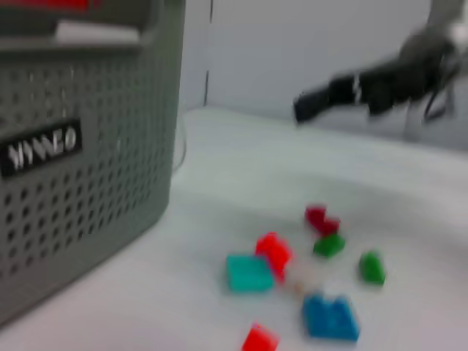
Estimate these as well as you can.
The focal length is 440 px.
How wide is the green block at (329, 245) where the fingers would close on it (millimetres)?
17 millimetres.
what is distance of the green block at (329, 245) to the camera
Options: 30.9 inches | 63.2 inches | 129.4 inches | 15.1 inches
15.1 inches
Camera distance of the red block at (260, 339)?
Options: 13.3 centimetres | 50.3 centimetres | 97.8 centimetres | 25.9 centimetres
25.9 centimetres
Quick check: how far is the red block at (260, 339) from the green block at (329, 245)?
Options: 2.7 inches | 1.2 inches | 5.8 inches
5.8 inches
